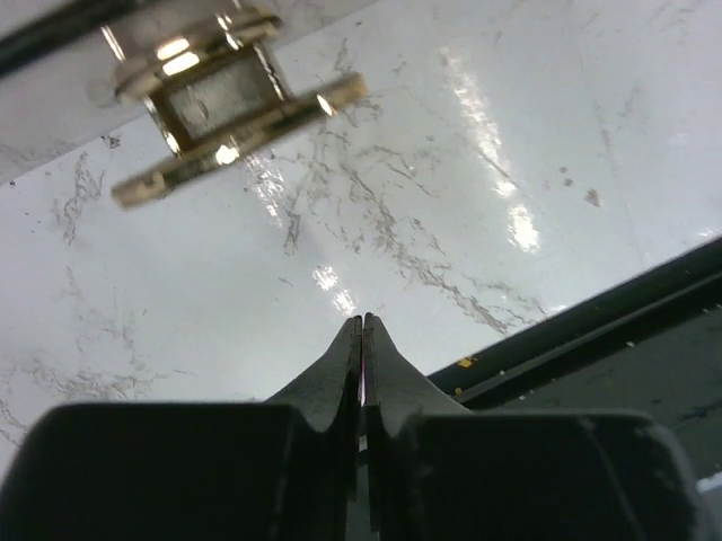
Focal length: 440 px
Input: Is the spot at [475, 156] or the spot at [641, 381] the nearer one?
Output: the spot at [475, 156]
Input: Is the spot at [274, 202] or the spot at [552, 342] the nearer one?
Output: the spot at [274, 202]
Input: Is the spot at [239, 233] or the spot at [308, 43] the nearer one?
Output: the spot at [308, 43]
